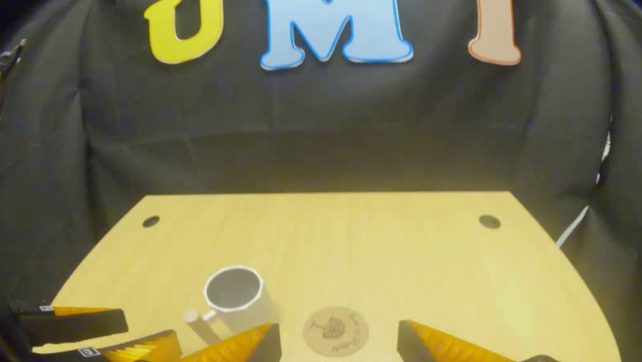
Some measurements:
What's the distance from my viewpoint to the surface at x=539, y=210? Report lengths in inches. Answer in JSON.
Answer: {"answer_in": 23.8}
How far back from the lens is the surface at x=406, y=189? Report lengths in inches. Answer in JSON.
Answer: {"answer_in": 26.3}
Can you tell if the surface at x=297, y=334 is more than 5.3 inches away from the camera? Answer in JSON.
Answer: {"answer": true}
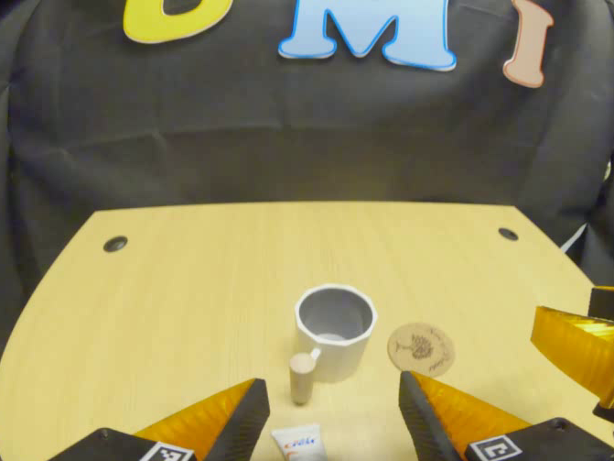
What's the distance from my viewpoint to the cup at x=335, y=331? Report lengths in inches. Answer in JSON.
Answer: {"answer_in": 15.0}
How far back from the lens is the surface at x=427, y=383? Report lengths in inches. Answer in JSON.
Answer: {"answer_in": 4.3}
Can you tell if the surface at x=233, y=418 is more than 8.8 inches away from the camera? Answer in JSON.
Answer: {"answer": false}
